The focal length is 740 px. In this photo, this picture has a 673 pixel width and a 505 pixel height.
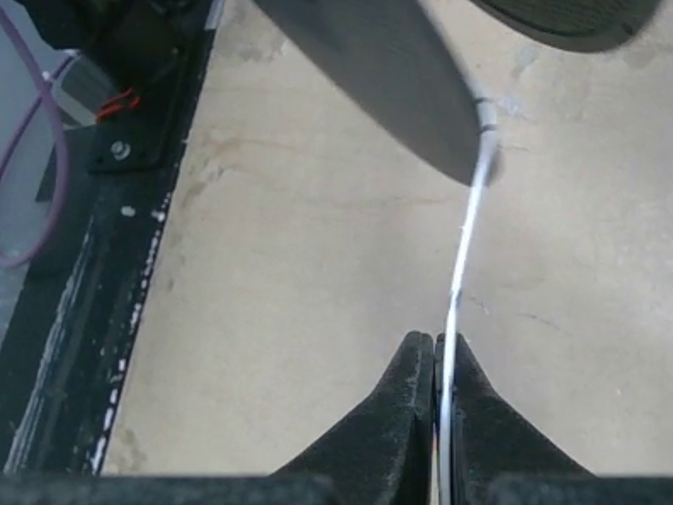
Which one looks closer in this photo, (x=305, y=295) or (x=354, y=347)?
(x=354, y=347)

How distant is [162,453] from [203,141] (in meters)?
0.229

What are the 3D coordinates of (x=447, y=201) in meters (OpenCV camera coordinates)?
(0.068, -0.031, 0.443)

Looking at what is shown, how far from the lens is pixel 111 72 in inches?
23.30

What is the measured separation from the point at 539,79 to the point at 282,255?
0.647 feet

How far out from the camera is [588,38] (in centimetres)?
21.9

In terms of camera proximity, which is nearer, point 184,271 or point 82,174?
point 184,271

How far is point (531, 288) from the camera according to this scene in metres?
0.394

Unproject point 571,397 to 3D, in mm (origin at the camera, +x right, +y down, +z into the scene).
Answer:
(119, 73, 359)

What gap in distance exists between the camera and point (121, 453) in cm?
47.5

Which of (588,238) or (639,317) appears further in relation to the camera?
(588,238)

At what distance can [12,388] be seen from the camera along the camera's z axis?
20.95 inches

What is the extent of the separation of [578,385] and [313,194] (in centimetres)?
21.9

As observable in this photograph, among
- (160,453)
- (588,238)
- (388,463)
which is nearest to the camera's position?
(388,463)

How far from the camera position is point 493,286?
405mm

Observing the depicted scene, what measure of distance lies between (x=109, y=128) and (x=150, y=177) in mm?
68

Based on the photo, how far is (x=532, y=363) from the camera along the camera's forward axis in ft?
1.231

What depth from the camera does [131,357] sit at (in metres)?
0.506

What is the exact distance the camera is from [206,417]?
0.458 meters

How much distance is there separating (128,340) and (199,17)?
0.911ft

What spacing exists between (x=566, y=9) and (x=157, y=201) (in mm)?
395

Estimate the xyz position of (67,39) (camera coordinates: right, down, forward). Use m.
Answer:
(-0.182, -0.146, 0.541)

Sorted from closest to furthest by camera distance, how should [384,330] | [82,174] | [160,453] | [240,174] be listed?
[384,330] → [160,453] → [240,174] → [82,174]
